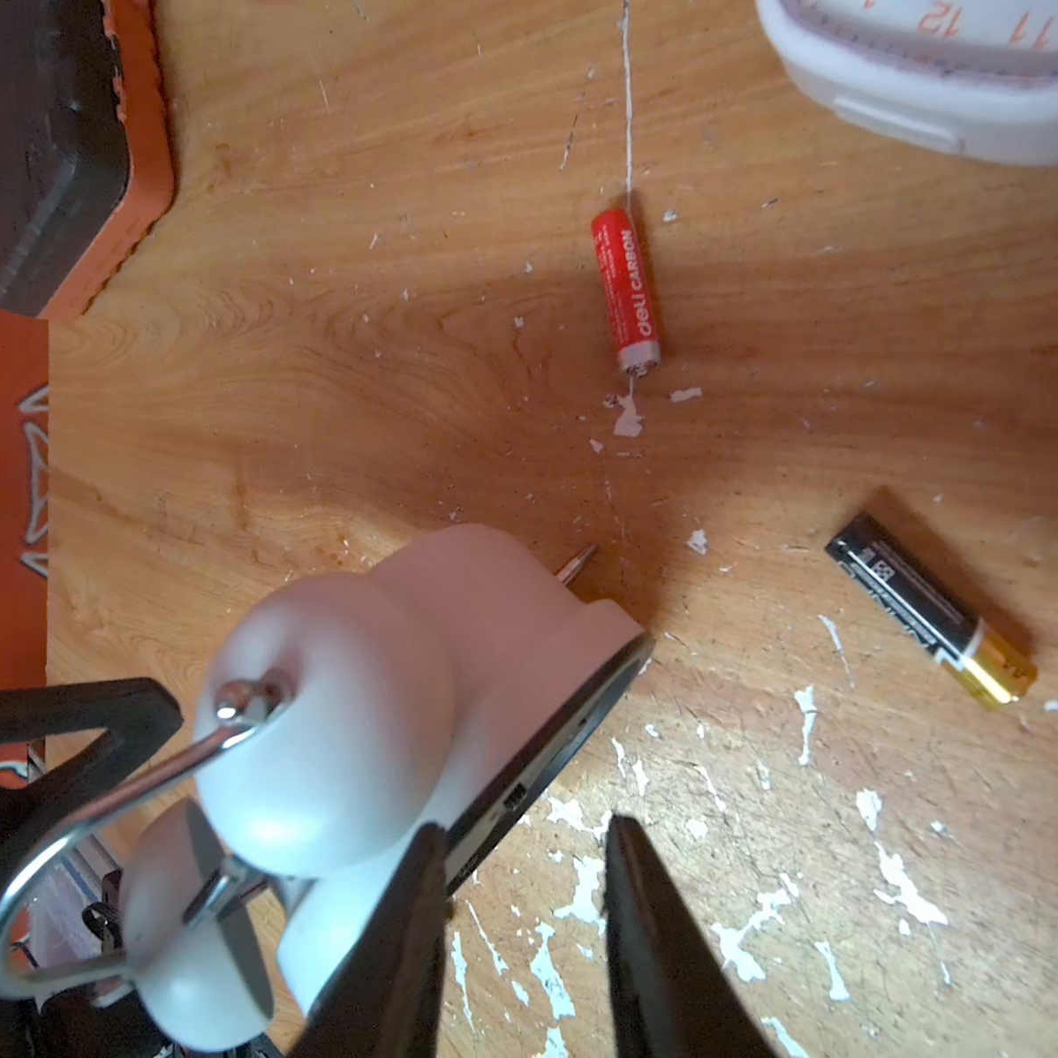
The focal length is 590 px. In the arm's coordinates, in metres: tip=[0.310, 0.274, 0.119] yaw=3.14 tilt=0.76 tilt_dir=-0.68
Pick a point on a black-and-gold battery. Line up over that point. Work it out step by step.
Black-and-gold battery: pixel (931, 608)
Where the gripper would land: (740, 692)
Error right in the picture ≈ 0.048 m
Error up in the picture ≈ 0.030 m
Picture right, in the arm's axes = (cos(yaw), sin(yaw)) = (cos(3.14), sin(3.14)) = (-1.000, 0.002)
Picture up, in the arm's axes = (-sin(yaw), cos(yaw)) = (-0.002, -1.000)
Move = error right · picture right + error up · picture up = 0.048 · (-1.000, 0.002) + 0.030 · (-0.002, -1.000) = (-0.048, -0.030) m
Target = tip + move = (0.310, 0.274) + (-0.048, -0.030) = (0.262, 0.244) m
Length of the move = √((-0.048)² + (-0.030)²) = 0.057 m
Lined up before the move (within 0.02 m)? 0.057 ≥ 0.02, so no
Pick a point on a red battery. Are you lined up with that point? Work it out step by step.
Red battery: pixel (626, 290)
Where the gripper would land: (740, 692)
Error right in the picture ≈ -0.031 m
Error up in the picture ≈ 0.114 m
Picture right, in the arm's axes = (cos(yaw), sin(yaw)) = (cos(3.14), sin(3.14)) = (-1.000, 0.002)
Picture up, in the arm's axes = (-sin(yaw), cos(yaw)) = (-0.002, -1.000)
Move = error right · picture right + error up · picture up = -0.031 · (-1.000, 0.002) + 0.114 · (-0.002, -1.000) = (0.031, -0.114) m
Target = tip + move = (0.310, 0.274) + (0.031, -0.114) = (0.341, 0.160) m
Length of the move = √(0.031² + (-0.114)²) = 0.118 m
Lined up (within 0.02 m)? 0.118 ≥ 0.02, so no
